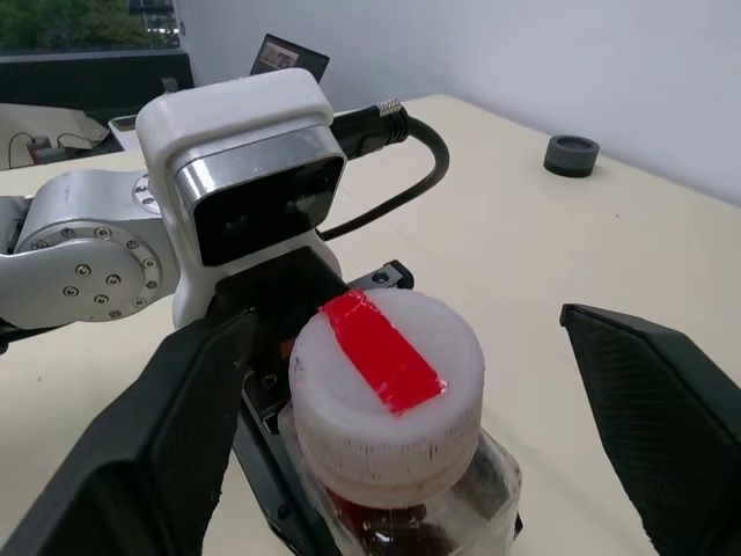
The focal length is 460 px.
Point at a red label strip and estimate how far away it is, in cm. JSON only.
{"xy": [402, 379], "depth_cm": 9.1}
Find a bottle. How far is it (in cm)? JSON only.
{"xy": [402, 480], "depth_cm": 8.9}
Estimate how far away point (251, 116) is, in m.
0.109
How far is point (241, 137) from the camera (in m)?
0.108
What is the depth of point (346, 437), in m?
0.086
